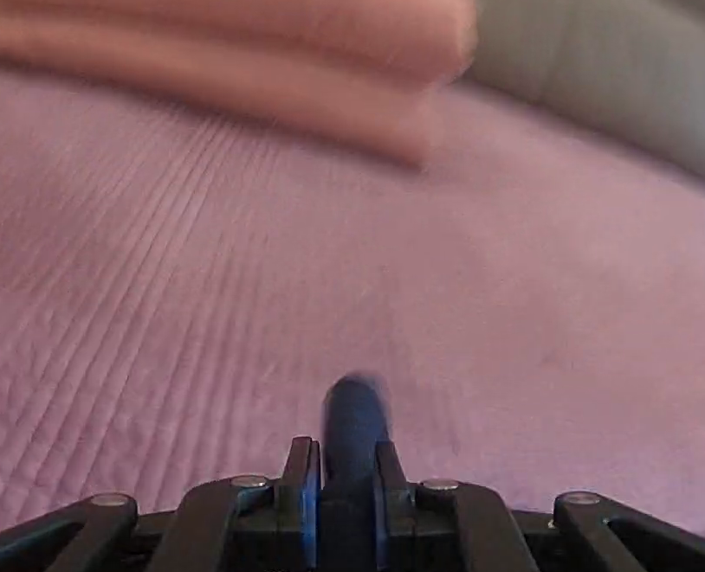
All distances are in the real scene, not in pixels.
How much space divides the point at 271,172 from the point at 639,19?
100.8cm

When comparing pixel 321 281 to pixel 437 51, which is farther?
pixel 437 51

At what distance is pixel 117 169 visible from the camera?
0.522 m

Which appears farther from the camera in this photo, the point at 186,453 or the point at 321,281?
the point at 321,281

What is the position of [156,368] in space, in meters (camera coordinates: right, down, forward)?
(-0.104, 0.043, 0.334)

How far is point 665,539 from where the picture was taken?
0.082 m

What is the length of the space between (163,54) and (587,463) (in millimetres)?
606

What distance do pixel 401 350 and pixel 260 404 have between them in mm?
118

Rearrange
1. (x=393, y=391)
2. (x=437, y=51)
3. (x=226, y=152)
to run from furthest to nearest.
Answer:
(x=437, y=51)
(x=226, y=152)
(x=393, y=391)

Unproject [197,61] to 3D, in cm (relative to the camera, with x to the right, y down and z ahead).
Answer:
(-17.5, -25.4, 69.5)

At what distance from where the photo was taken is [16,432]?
0.265 metres

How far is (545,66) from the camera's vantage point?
47.87 inches

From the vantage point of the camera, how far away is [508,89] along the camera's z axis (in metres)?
1.236

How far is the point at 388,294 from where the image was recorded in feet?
1.563

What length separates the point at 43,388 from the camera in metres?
0.293

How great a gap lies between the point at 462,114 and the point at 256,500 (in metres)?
1.008

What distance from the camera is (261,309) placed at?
0.412 meters

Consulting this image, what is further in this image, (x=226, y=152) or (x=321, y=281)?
(x=226, y=152)

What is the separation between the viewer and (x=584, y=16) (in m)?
1.189

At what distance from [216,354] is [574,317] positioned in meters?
0.322

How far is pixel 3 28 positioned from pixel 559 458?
29.28 inches

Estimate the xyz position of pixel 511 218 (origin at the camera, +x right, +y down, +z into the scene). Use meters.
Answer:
(0.173, -0.074, 0.696)

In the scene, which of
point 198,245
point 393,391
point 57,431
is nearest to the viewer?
point 57,431
